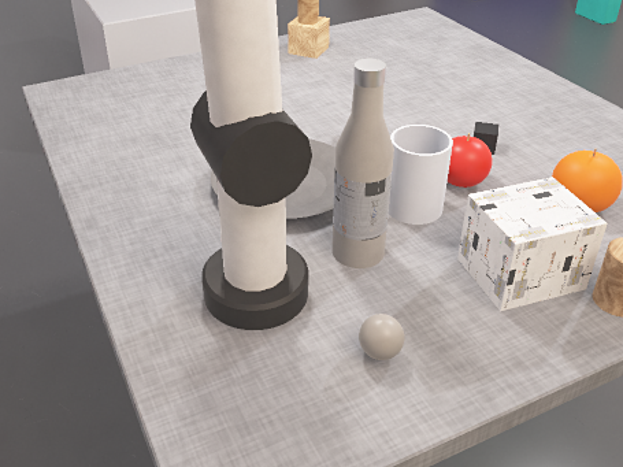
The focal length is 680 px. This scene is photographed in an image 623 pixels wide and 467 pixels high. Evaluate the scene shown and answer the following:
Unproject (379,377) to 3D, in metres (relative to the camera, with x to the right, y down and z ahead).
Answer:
(0.063, 0.132, 0.648)

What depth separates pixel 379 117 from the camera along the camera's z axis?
670 mm

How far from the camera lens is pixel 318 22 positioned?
3.932 feet

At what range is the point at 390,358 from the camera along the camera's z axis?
65.0cm

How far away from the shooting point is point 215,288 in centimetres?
68.7

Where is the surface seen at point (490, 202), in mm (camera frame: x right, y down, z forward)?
(185, -33, 716)

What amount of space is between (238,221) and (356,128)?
15.1 cm

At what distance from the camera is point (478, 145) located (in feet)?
2.822

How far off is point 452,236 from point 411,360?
20.3 centimetres

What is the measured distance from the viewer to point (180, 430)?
0.598 m

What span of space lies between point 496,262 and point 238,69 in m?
0.337

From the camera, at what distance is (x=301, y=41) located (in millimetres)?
1202

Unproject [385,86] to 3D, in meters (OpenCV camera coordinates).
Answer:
(0.122, -0.242, 1.122)

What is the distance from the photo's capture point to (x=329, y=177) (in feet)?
2.947

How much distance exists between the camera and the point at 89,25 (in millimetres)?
2049

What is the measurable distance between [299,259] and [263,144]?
0.620 feet
